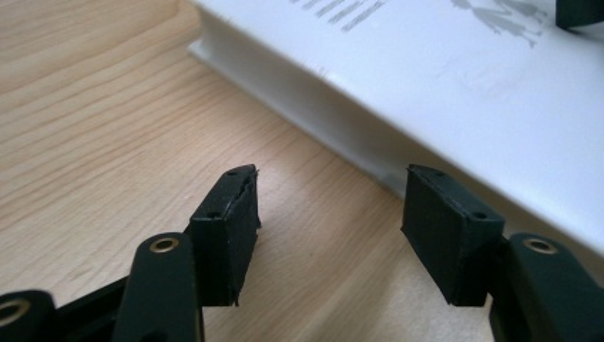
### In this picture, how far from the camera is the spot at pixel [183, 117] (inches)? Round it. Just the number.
5

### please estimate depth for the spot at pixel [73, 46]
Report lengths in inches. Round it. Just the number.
6

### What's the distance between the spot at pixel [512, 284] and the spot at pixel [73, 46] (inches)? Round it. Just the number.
8

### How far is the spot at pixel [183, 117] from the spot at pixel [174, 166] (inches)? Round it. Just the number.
1

